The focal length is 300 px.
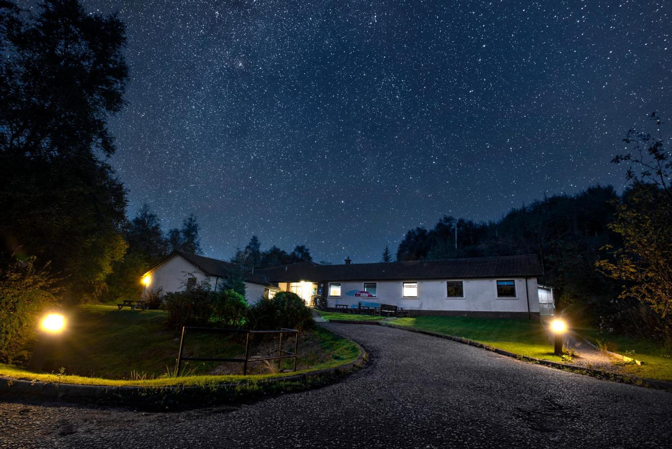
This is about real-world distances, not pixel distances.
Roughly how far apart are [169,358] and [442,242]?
5745cm

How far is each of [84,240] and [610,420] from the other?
20540 mm

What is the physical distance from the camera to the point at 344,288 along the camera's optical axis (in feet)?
99.8

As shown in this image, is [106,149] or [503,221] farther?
[503,221]

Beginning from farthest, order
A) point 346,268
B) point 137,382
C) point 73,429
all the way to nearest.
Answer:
point 346,268 > point 137,382 > point 73,429

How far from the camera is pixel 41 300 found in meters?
8.13

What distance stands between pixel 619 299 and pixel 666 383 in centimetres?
1376

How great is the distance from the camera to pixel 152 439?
3055 mm

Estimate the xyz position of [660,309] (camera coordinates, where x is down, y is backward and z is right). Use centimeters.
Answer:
(285, -1004, 1089)

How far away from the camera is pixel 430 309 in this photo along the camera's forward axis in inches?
978

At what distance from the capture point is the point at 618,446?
325 centimetres

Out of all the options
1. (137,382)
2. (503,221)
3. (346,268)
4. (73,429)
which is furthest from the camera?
(503,221)

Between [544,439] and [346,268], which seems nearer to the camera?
[544,439]

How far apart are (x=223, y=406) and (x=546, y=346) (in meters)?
11.6

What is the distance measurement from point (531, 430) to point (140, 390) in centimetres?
533

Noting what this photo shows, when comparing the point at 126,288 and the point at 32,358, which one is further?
the point at 126,288

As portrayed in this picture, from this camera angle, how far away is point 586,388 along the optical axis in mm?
5871

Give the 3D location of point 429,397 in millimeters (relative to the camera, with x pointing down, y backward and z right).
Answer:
(2838, -4926, 1546)

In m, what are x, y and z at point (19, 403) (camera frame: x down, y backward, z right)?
(2.35, -3.93, -4.16)

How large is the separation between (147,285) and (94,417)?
101 ft

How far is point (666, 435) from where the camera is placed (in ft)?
12.0

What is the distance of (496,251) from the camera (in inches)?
1983

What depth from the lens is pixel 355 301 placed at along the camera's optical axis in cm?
2914
